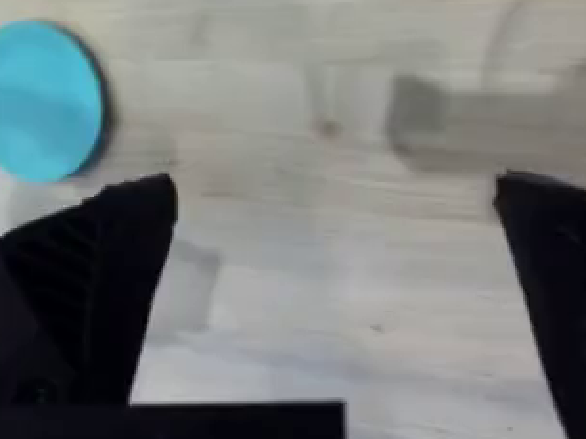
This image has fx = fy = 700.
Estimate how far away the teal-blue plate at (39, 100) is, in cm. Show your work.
True size ≈ 11.2 cm
Edges: (38, 22), (38, 181)
Apparent size = 181 - 22 = 159 px
Distance = focal length × true size / apparent size = 700 × 11.2 / 159 = 49.3 cm
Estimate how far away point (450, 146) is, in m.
0.416
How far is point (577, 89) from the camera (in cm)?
39.1
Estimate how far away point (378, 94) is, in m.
0.425
